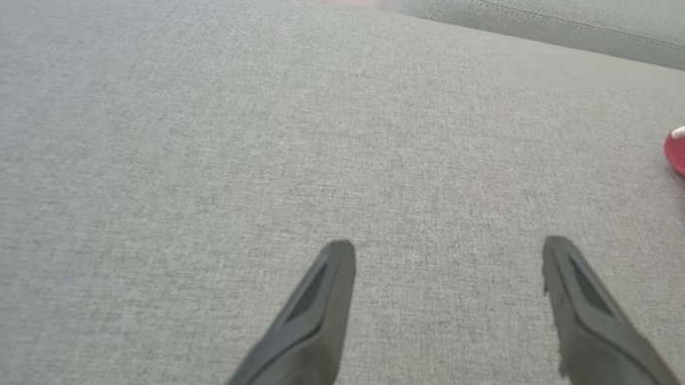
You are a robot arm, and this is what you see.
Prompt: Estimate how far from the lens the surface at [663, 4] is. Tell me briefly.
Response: Looking through the camera, the surface at [663, 4] is about 59.6 cm away.

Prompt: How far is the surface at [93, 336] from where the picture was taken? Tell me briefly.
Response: The distance between the lens and the surface at [93, 336] is 16.9 cm.

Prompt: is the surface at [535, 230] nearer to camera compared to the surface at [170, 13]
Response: Yes.

